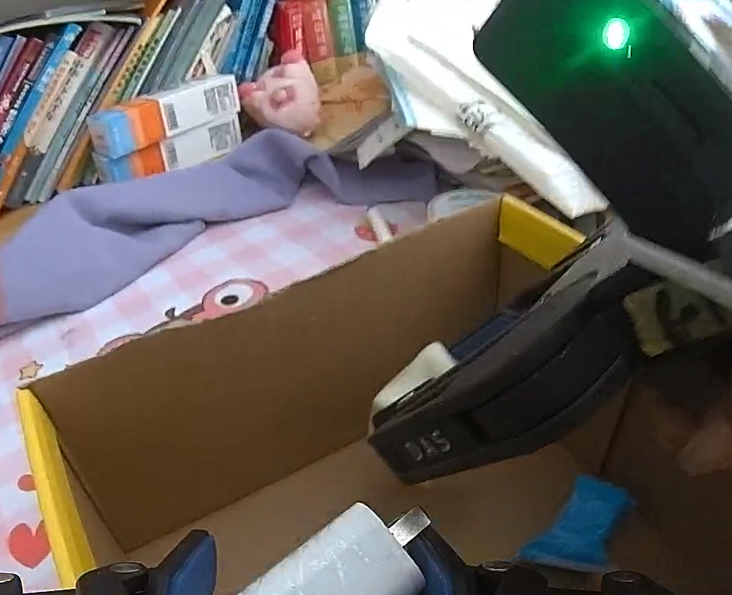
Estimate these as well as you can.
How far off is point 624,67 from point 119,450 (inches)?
8.8 inches
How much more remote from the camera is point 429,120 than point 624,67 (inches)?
14.7 inches
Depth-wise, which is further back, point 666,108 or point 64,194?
point 64,194
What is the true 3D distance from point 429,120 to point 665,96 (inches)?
15.4 inches
